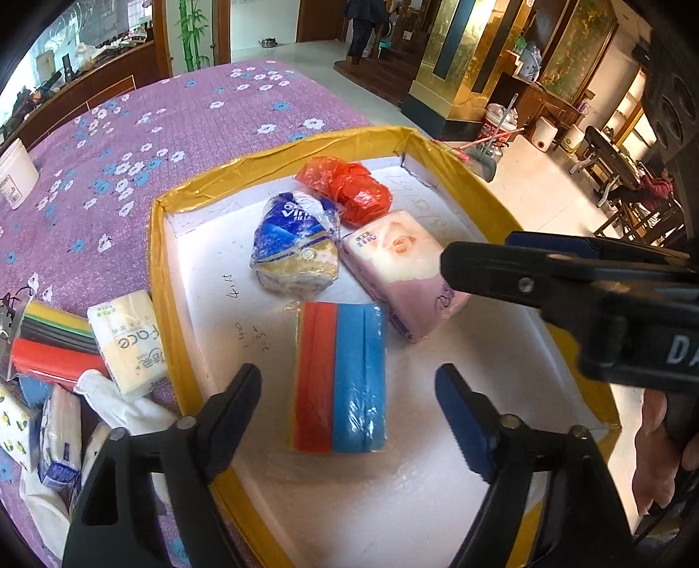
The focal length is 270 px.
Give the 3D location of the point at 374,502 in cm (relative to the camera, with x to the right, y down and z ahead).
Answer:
(1.4, 11.8, 11.8)

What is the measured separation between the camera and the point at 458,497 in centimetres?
12.0

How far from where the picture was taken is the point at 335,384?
0.129 meters

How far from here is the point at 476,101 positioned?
1.487 m

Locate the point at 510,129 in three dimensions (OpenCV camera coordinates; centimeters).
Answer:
(130.3, -132.5, 156.9)

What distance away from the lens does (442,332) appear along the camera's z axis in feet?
0.552

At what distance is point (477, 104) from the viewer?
152.3 cm

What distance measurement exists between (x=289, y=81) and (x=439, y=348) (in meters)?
0.454

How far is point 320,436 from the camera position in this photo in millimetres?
118

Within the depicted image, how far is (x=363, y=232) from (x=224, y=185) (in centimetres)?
10.9

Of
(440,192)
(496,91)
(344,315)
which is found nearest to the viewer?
(344,315)

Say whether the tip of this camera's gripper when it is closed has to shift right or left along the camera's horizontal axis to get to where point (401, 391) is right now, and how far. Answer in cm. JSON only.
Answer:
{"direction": "right", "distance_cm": 3.2}

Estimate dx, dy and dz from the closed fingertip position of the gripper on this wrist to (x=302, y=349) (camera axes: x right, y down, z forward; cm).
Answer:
(-2.4, -0.6, 0.6)

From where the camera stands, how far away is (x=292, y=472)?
0.122 meters

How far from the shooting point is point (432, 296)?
0.493 feet

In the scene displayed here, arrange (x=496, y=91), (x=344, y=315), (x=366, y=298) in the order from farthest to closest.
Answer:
(x=496, y=91), (x=366, y=298), (x=344, y=315)

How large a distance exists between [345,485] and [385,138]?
0.858 ft

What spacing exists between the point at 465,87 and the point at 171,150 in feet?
6.493

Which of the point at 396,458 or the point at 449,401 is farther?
the point at 396,458

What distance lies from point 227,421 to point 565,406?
233 mm

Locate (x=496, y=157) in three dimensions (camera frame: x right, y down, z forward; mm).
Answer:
(1135, -1045, 1643)

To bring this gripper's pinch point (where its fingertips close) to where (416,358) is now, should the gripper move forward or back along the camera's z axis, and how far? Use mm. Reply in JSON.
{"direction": "forward", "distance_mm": 28}

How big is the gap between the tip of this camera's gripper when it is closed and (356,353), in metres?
0.009

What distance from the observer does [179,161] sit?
0.730 ft

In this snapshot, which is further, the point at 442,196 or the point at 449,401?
the point at 442,196

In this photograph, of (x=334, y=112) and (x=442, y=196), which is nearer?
(x=442, y=196)

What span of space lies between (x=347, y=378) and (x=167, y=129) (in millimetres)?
382
